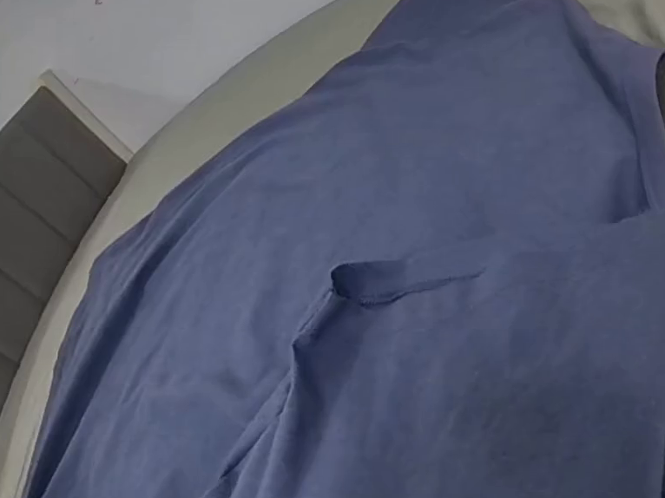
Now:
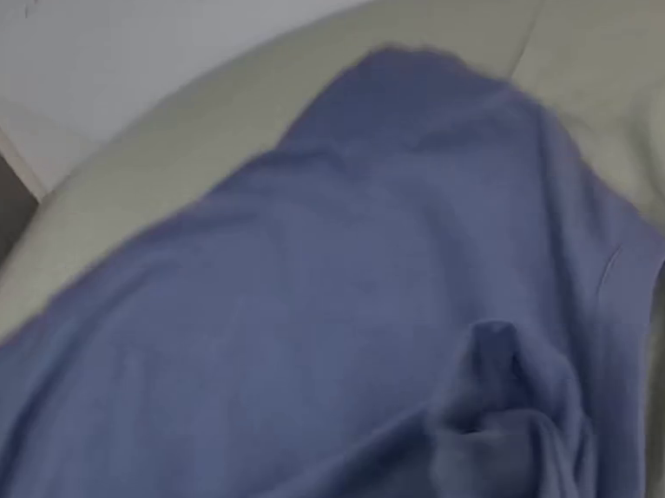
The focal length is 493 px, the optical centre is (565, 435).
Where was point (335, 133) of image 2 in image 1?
[408, 39]
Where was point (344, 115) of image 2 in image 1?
[413, 27]
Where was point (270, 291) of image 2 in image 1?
[366, 136]
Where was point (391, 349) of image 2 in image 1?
[459, 140]
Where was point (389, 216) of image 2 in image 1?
[455, 76]
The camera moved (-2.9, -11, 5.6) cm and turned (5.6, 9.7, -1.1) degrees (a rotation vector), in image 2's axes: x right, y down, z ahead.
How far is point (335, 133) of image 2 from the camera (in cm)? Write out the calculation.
Match in image 1: (408, 39)
Lens distortion: too large to triangulate
Depth ≈ 28.4 cm
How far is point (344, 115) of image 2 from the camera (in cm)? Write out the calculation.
Match in image 1: (413, 27)
Lens distortion: too large to triangulate
Depth ≈ 29.0 cm
